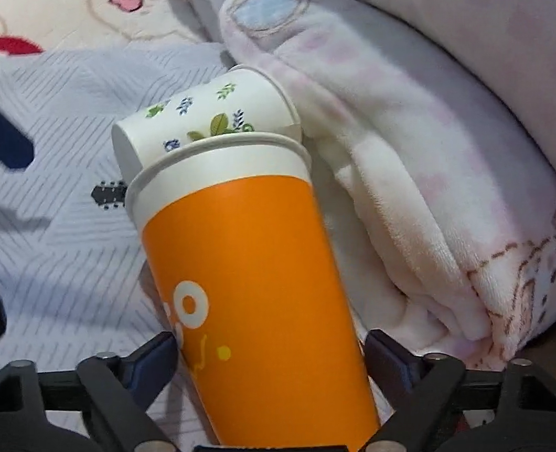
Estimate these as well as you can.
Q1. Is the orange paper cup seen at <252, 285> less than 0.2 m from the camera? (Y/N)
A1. Y

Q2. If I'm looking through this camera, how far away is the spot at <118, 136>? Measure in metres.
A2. 0.173

